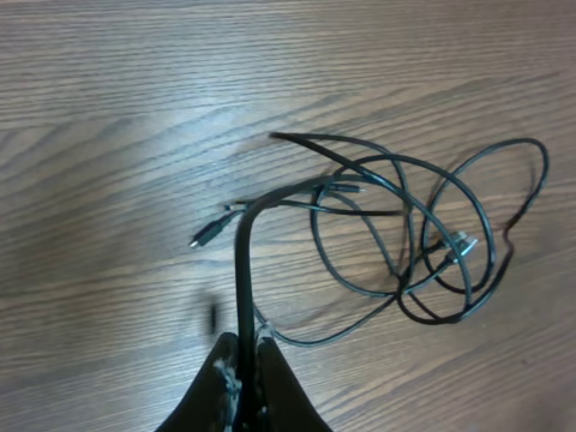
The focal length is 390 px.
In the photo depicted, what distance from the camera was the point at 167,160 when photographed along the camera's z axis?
0.316 m

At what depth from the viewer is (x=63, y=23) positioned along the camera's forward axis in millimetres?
280

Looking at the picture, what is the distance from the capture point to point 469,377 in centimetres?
44.7

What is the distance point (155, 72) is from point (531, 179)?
404 mm

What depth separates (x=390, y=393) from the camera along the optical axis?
1.359ft

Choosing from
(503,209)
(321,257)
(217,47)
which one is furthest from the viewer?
(503,209)

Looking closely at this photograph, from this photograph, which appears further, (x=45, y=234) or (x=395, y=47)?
(x=395, y=47)

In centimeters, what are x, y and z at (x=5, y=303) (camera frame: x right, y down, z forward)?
(-22.1, 6.8, 28.4)

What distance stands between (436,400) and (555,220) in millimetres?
242

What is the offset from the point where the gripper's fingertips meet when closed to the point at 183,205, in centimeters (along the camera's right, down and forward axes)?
(-7.9, -4.3, 22.9)

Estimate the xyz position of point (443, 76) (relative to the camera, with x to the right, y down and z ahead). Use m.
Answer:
(0.152, -0.137, 0.396)

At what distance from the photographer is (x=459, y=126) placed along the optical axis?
0.408m

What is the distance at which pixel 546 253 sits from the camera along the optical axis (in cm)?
46.5

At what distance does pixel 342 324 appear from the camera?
1.266ft

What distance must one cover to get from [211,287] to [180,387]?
3.69 inches

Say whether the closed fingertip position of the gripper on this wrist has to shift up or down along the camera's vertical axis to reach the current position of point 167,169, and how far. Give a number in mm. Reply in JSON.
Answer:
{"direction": "up", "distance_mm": 72}

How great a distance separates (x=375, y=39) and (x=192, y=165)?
0.675ft

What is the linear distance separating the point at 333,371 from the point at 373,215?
0.520ft

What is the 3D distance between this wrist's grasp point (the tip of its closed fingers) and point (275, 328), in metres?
0.277

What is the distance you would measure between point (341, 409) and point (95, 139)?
13.50 inches

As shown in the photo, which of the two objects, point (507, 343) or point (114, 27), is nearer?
point (114, 27)

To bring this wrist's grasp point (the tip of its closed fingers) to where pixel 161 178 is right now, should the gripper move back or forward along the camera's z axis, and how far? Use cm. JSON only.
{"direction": "forward", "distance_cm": 22.0}

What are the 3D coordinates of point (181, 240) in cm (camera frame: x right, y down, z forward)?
(-9.1, 2.1, 32.6)

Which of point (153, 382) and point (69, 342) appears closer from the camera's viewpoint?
point (69, 342)

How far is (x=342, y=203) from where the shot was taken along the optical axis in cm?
37.3

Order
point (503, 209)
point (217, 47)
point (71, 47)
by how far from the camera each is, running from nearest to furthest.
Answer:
1. point (71, 47)
2. point (217, 47)
3. point (503, 209)

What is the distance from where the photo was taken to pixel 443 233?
40.6 centimetres
